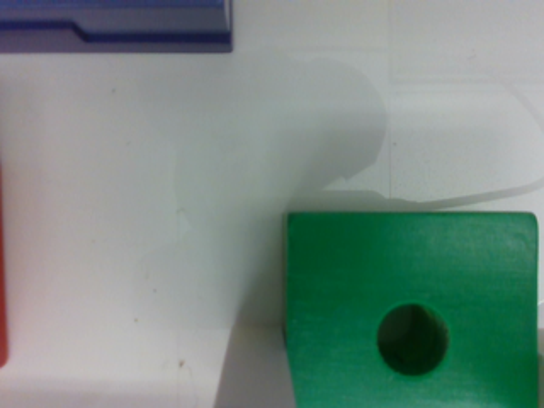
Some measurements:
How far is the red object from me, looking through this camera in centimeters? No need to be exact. 15 cm
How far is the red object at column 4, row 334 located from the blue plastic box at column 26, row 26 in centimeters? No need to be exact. 9 cm
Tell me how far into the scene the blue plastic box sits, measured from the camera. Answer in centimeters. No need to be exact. 13 cm
